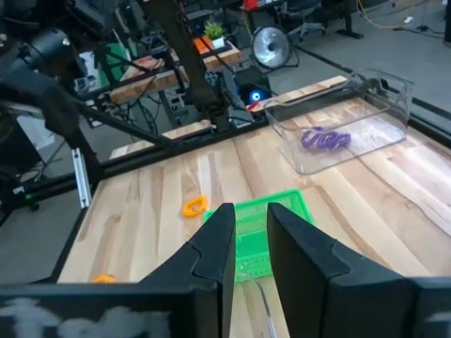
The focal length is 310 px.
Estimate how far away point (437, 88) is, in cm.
253.8
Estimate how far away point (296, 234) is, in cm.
8.0
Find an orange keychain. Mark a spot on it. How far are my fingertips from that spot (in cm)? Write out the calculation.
Where the fingertips would meet: at (256, 218), depth ≈ 10.9 cm
Orange keychain: at (195, 206), depth ≈ 59.8 cm
Ahead = object depth − fingertip depth = 59.8 − 10.9 = 48.9 cm
Right of the fingertips ≈ -7.1 cm
Down from the fingertips ≈ 5.8 cm
Total distance = √(ahead² + right² + down²) = √(48.9² + (-7.1)² + 5.8²) = 49.8 cm
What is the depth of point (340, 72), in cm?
339.6
